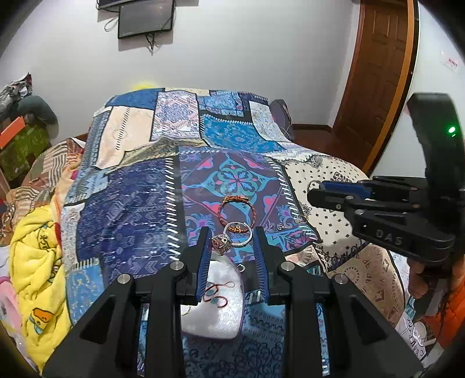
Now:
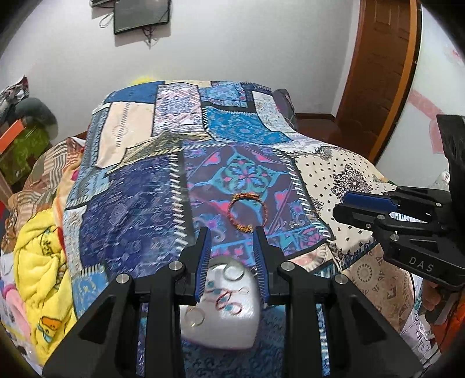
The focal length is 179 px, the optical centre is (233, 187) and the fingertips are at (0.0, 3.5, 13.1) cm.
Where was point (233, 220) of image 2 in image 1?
[222, 221]
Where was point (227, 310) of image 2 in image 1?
[213, 303]
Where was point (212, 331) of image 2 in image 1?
[197, 322]
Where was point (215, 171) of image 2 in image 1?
[208, 175]
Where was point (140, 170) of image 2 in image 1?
[138, 171]
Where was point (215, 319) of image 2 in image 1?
[201, 311]
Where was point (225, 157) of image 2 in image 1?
[218, 162]
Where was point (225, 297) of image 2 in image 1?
[211, 290]
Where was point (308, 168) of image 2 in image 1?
[298, 174]
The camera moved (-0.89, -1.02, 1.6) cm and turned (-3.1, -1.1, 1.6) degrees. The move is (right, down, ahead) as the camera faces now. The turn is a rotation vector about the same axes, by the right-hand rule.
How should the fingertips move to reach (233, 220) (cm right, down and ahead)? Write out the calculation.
Same point in image 1: (222, 221)
Lens distortion: small
Without the rotation = (222, 221) rotated by (3.1, 1.1, -1.6) degrees = (226, 211)
Shift in y = 211 - 220 = -9 px, too small to triangulate
Estimated depth ≈ 24.1 cm
Right of the camera ≈ 0.0 cm
Down from the camera ≈ 4.6 cm
Offset = (right, down, depth) - fingertips = (0.0, 4.6, 24.1) - (0.0, 3.5, 13.1) = (0.0, 1.1, 11.0) cm
If I closed now, would that point be between the fingertips? no
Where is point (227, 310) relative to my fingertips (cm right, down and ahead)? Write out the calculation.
Same point in image 1: (213, 303)
Lens distortion: too large to triangulate
Estimated depth ≈ 13.3 cm
Right of the camera ≈ -0.5 cm
Down from the camera ≈ 11.1 cm
Offset = (right, down, depth) - fingertips = (-0.5, 11.1, 13.3) - (0.0, 3.5, 13.1) = (-0.5, 7.6, 0.2) cm
If I closed now, would that point be between the fingertips? no
